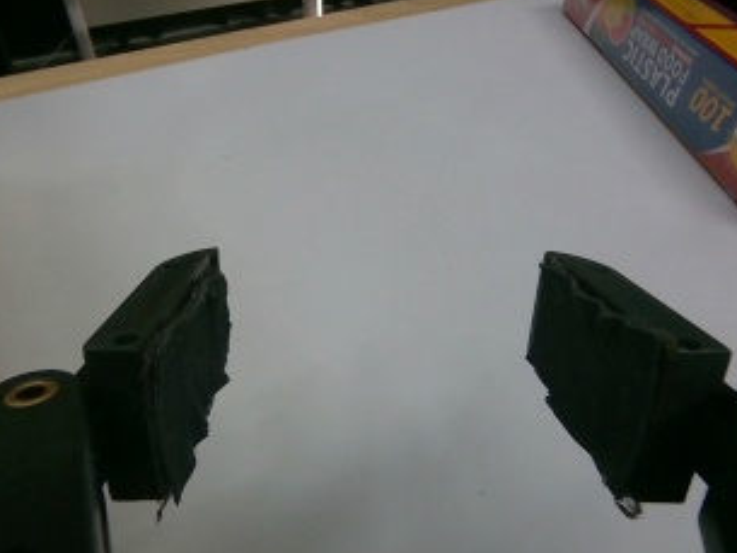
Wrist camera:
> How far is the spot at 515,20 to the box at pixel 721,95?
0.241 m
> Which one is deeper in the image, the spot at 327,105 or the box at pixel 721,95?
the spot at 327,105
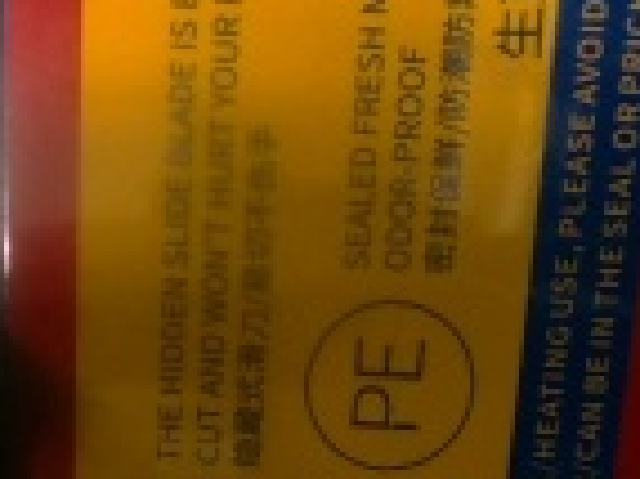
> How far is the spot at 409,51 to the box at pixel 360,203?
0.012 m
